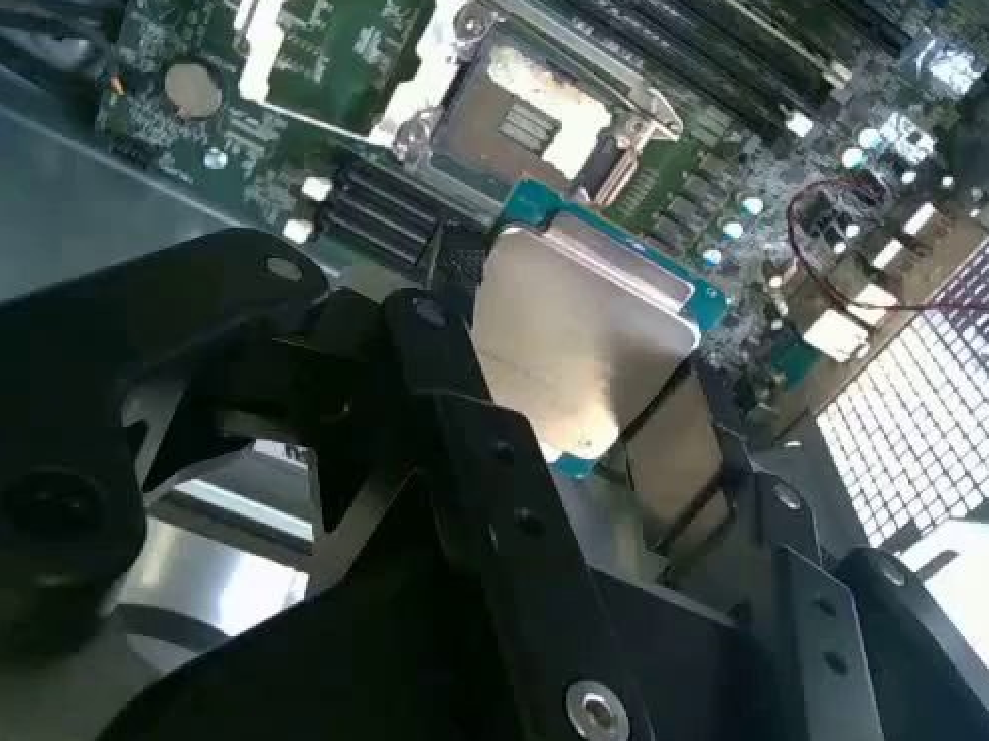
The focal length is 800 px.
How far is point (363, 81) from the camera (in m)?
0.294
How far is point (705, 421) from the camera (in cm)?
13.3
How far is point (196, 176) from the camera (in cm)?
31.5
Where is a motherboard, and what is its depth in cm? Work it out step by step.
Pixel: (355, 59)
Endpoints: (99, 129), (949, 129)
Apparent size = 949 − 99 = 850 px
Physical size ≈ 32.8 cm
Depth = focal length × physical size / apparent size = 800 × 32.8 / 850 = 30.9 cm
